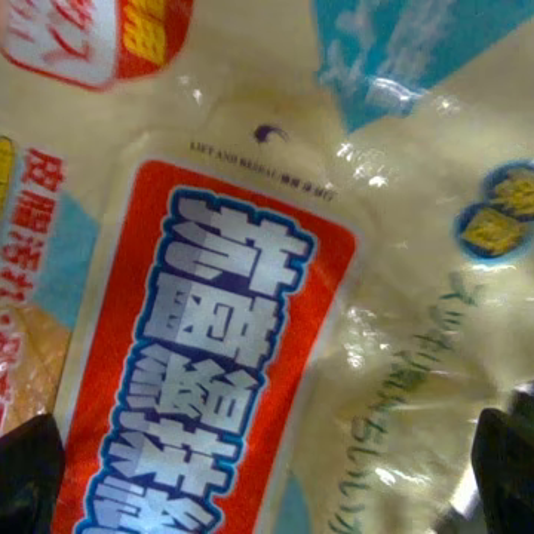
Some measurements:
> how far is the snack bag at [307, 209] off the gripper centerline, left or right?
Right 0.8 cm.
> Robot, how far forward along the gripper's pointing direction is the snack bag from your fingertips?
2.0 cm.
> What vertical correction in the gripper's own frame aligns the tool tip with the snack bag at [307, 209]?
Up 4.0 cm.
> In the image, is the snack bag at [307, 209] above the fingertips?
Yes.
